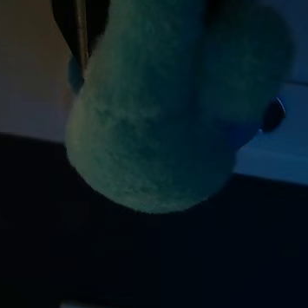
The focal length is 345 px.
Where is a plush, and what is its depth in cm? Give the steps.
Position in the image: (175, 97)
Endpoints: (96, 46), (280, 88)
Span in pixels = sqrt((280 - 96)^2 + (88 - 46)^2) = 189 px
Actual span ≈ 3.7 cm
Distance = focal length * actual span / span in pixels = 345 * 3.7 / 189 = 6.8 cm
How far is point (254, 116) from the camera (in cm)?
6.9
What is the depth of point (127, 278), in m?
0.258
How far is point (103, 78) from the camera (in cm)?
6.4
